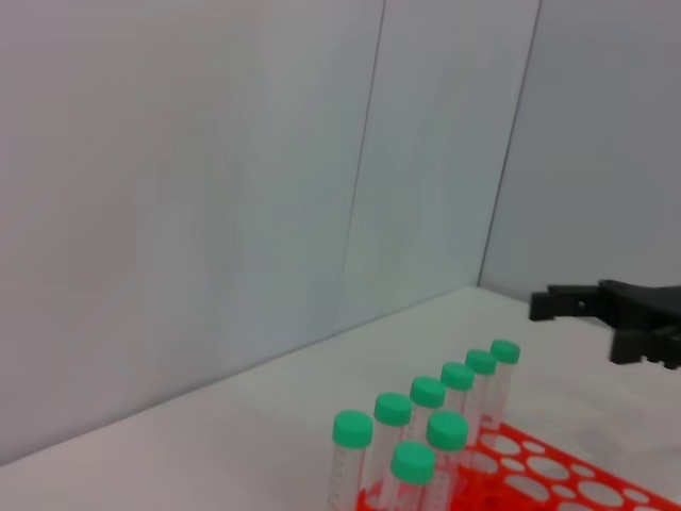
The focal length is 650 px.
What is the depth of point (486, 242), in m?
1.031
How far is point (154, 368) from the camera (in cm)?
53.8
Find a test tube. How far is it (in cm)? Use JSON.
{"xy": [353, 426], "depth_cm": 32.2}
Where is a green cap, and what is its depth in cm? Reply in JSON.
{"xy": [412, 467], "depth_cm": 30.1}
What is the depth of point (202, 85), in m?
0.494
